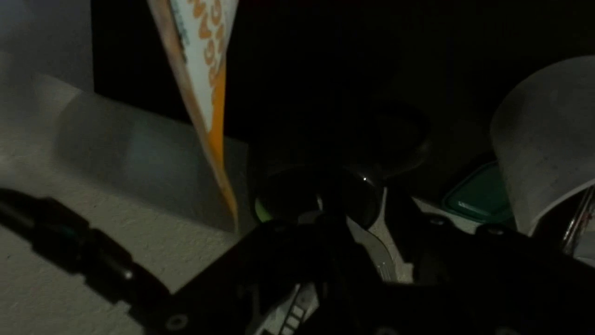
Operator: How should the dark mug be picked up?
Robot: By its handle, keeping it upright.
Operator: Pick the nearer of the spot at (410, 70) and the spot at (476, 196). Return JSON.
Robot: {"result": "spot at (410, 70)"}
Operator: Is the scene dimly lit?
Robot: Yes, the scene is very dark.
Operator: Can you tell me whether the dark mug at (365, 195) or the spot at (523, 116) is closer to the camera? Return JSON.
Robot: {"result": "dark mug at (365, 195)"}
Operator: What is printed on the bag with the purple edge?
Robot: The bag's edge is orange, not purple, and it has orange lettering that is hard to read.
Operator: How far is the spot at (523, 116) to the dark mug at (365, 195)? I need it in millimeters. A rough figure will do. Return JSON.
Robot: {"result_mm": 145}
